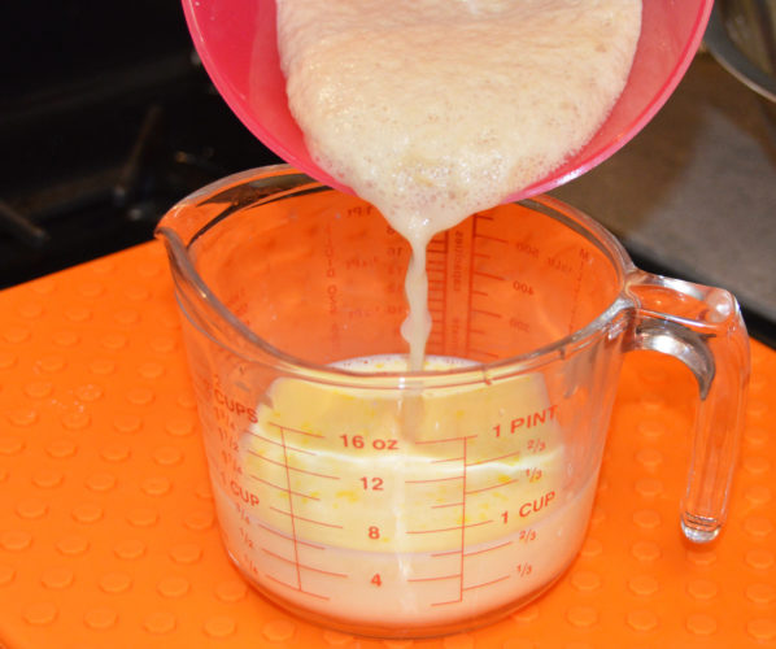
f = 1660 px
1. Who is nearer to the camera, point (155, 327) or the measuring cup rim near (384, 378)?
measuring cup rim near (384, 378)
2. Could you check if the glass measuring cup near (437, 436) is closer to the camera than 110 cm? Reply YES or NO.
YES
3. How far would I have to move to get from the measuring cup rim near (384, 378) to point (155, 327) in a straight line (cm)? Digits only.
20.9
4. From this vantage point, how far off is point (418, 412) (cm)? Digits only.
44.8
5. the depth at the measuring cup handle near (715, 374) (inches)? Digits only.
18.3
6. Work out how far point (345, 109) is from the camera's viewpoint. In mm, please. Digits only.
469
